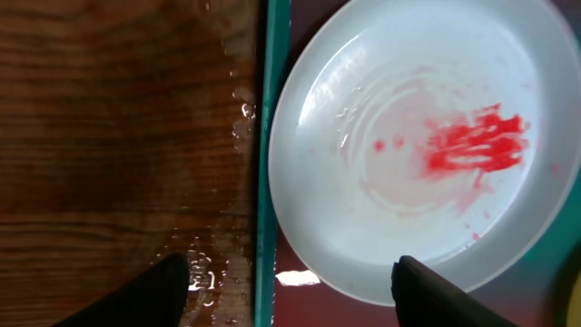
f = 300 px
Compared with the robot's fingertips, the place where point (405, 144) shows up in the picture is higher.
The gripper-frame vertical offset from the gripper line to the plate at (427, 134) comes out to 0.5 inches up.
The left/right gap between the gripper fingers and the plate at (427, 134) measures 3.2 inches right.
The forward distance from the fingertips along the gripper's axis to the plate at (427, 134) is 3.6 inches.
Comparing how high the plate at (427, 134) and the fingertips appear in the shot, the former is higher.
